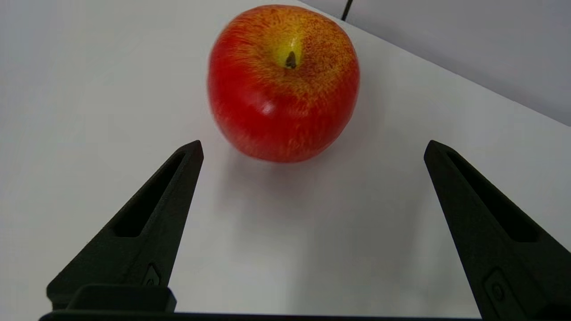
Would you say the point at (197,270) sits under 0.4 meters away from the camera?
yes
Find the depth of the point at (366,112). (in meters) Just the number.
0.221
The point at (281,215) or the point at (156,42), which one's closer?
point at (281,215)
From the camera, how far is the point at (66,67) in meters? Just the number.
0.201
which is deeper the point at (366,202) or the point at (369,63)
point at (369,63)
